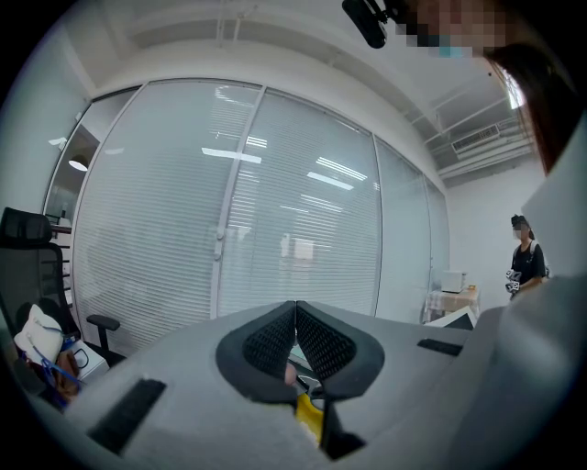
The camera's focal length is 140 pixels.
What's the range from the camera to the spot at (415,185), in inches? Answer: Somewhere near 50.3 in.
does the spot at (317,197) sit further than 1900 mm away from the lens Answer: No.
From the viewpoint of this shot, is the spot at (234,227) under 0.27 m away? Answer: No.
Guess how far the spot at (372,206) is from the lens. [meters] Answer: Estimated at 0.973 m.
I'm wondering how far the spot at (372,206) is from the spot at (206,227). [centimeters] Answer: My estimate is 110.9 cm.
